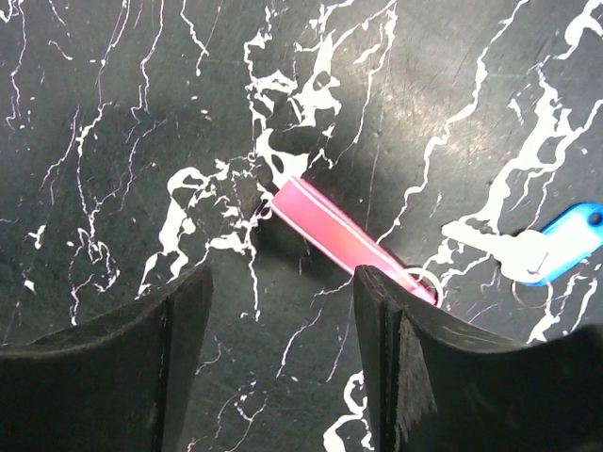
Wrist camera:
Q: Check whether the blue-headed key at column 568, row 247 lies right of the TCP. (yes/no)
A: Yes.
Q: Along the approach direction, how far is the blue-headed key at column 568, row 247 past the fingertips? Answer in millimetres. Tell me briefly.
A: Approx. 18 millimetres.
